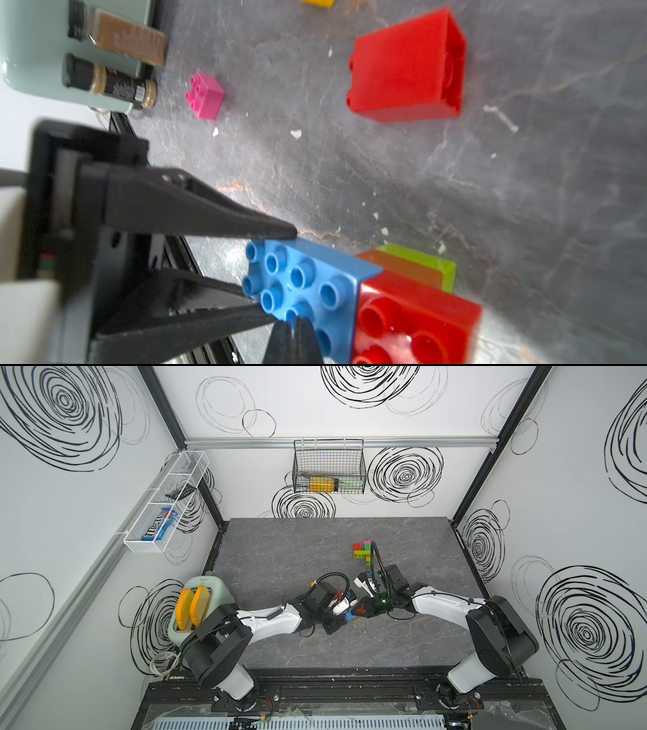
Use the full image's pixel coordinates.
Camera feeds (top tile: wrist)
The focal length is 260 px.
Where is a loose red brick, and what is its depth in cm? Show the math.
Position in the image: (406, 69)
Endpoints: (350, 69), (465, 61)
Span in pixels = sqrt((465 - 350)^2 + (69 - 61)^2) = 115 px
True span ≈ 4.8 cm
Depth = focal length * true span / span in pixels = 260 * 4.8 / 115 = 10.9 cm
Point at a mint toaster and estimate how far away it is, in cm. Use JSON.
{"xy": [48, 14], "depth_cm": 30.6}
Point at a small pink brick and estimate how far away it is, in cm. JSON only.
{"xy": [206, 96], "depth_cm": 24.8}
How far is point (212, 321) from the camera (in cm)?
10.6
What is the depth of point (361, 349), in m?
0.086
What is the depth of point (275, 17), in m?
0.206
